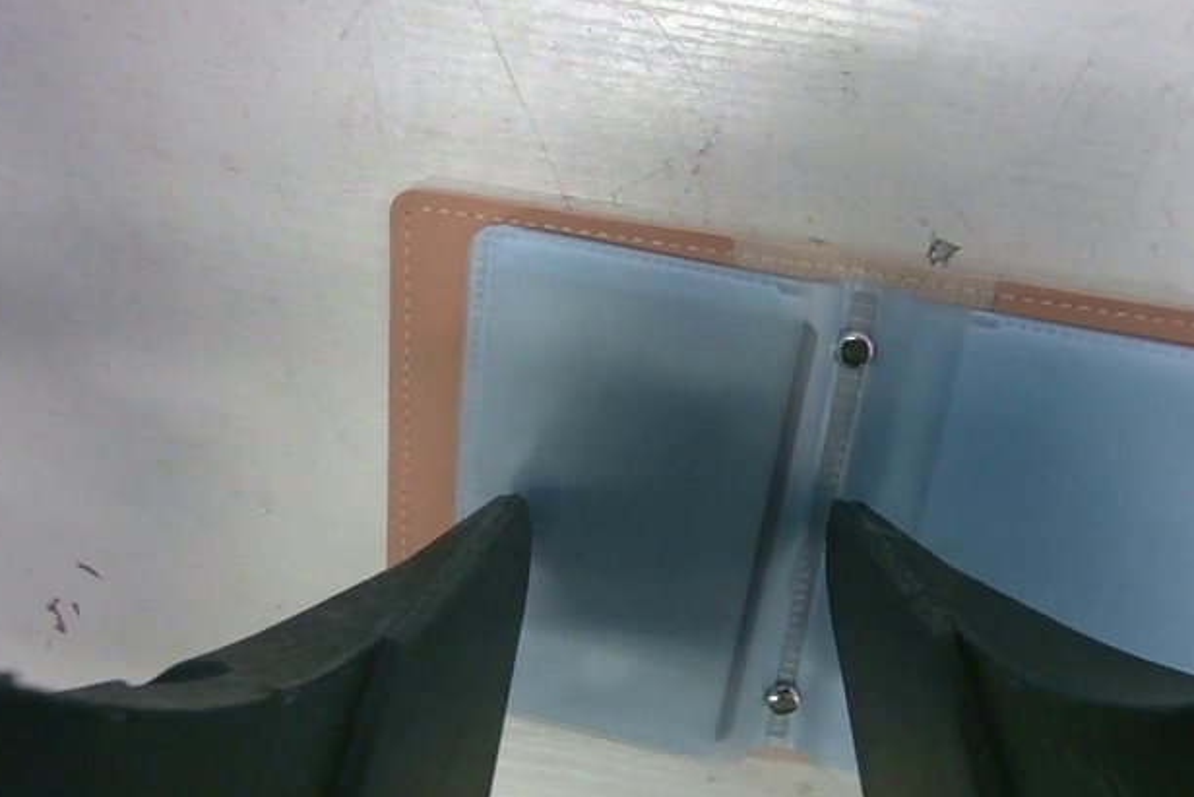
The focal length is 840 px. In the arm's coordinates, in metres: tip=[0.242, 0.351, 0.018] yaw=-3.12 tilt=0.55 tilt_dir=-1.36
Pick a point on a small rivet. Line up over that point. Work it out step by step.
Small rivet: pixel (782, 695)
Where the gripper would land: (678, 508)
Offset right in the image ~ 0.020 m
Offset up in the image ~ -0.040 m
Image right, in the arm's axes = (cos(yaw), sin(yaw)) = (cos(-3.12), sin(-3.12)) = (-1.000, -0.022)
Image up, in the arm's axes = (-sin(yaw), cos(yaw)) = (0.022, -1.000)
Move = offset right * image right + offset up * image up = 0.020 * (-1.000, -0.022) + (-0.040) * (0.022, -1.000) = (-0.021, 0.040) m
New position = tip + move = (0.242, 0.351) + (-0.021, 0.040) = (0.221, 0.391) m
Length of the move = sqrt((-0.021)**2 + 0.040**2) = 0.045 m
Lined up before the move (within 0.02 m)? 0.045 >= 0.02, so no
